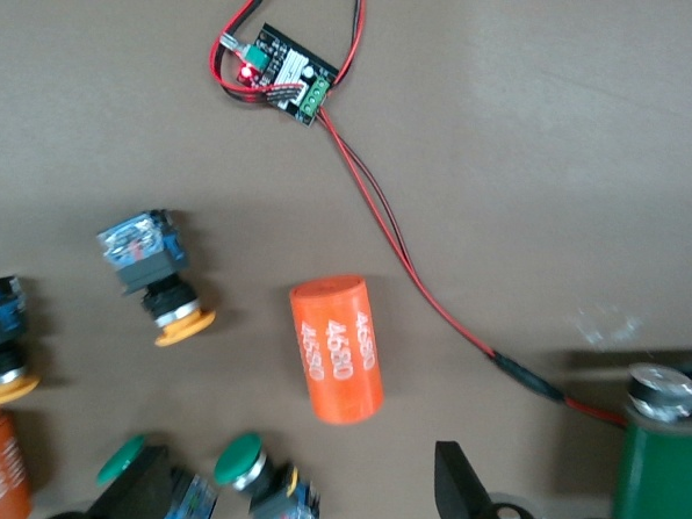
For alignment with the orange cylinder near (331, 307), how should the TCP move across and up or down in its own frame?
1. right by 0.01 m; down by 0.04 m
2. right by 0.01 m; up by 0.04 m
2

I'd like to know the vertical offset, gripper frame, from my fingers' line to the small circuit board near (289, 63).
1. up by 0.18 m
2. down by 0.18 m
1

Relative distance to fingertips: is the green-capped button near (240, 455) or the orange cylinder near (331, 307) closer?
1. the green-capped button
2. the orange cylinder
2

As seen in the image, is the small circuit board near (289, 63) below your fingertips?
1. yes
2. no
2

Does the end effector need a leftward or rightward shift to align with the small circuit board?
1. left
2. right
1

